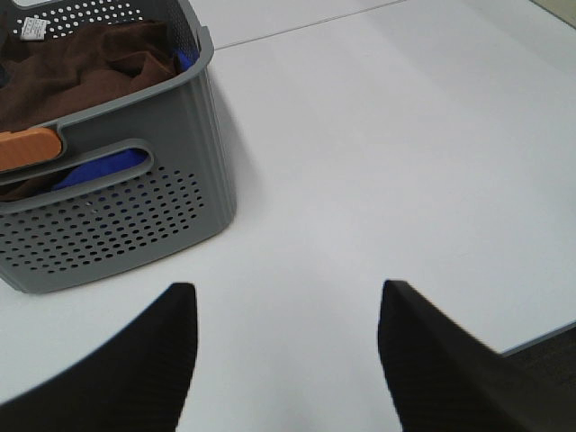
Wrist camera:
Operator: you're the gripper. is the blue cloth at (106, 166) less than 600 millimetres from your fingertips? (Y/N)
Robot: Y
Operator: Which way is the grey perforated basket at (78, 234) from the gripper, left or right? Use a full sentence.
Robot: Relative to the gripper, the grey perforated basket at (78, 234) is on the left.
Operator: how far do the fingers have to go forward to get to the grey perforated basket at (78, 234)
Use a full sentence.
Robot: Depth-wise, along the approach, the grey perforated basket at (78, 234) lies in front of the fingers by 0.237 metres.
